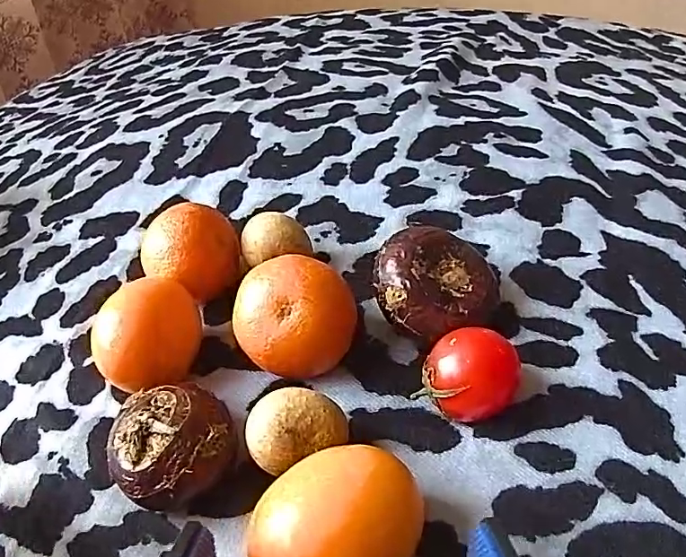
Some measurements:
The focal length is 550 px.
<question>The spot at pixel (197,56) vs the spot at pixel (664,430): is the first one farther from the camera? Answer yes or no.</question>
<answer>yes</answer>
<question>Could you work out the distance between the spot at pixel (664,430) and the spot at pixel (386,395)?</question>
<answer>8.9 cm</answer>
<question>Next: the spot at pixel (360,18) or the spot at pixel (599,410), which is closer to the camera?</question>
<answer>the spot at pixel (599,410)</answer>
